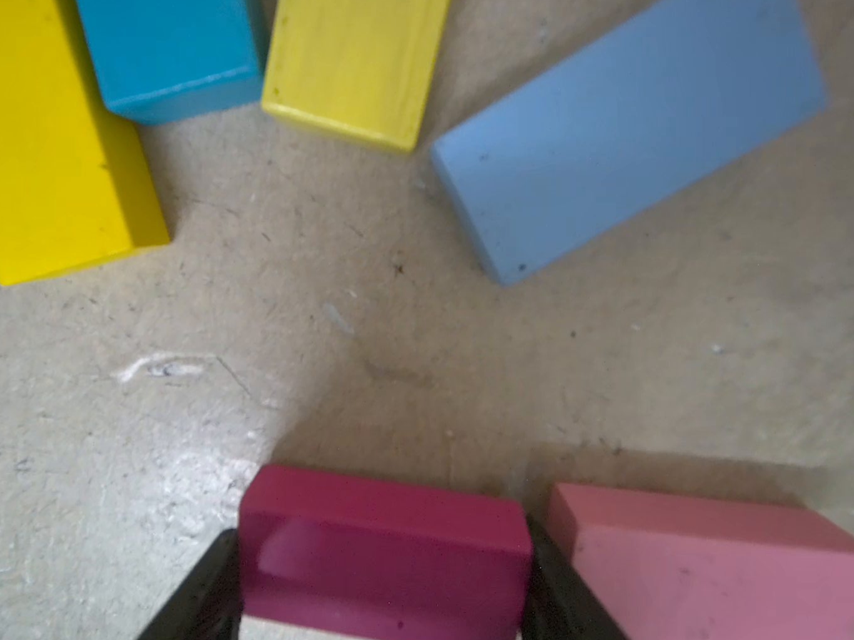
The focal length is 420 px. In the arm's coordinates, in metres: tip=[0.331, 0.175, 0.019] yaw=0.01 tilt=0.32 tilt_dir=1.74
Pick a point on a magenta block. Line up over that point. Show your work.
Magenta block: at (383, 561)
Where the gripper would land: (375, 550)
Offset right in the image: about 0.002 m
Offset up in the image: about 0.004 m
Image right, in the arm's axes = (cos(yaw), sin(yaw)) = (cos(0.01), sin(0.01)) = (1.000, 0.010)
Image up, in the arm's axes = (-sin(yaw), cos(yaw)) = (-0.010, 1.000)
Move = offset right * image right + offset up * image up = 0.002 * (1.000, 0.010) + 0.004 * (-0.010, 1.000) = (0.002, 0.004) m
New position = tip + move = (0.331, 0.175) + (0.002, 0.004) = (0.333, 0.179) m
Length of the move = sqrt(0.002^2 + 0.004^2) = 0.004 m
Lined up already (within 0.02 m)? 0.004 < 0.02, so yes
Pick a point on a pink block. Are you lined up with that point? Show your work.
Pink block: at (710, 579)
Where the gripper would land: (375, 550)
Offset right in the image: about 0.070 m
Offset up in the image: about 0.000 m
Image right, in the arm's axes = (cos(yaw), sin(yaw)) = (cos(0.01), sin(0.01)) = (1.000, 0.010)
Image up, in the arm's axes = (-sin(yaw), cos(yaw)) = (-0.010, 1.000)
Move = offset right * image right + offset up * image up = 0.070 * (1.000, 0.010) + 0.000 * (-0.010, 1.000) = (0.070, 0.001) m
New position = tip + move = (0.331, 0.175) + (0.070, 0.001) = (0.401, 0.176) m
Length of the move = sqrt(0.070^2 + 0.001^2) = 0.070 m
Lined up (within 0.02 m)? 0.070 >= 0.02, so no
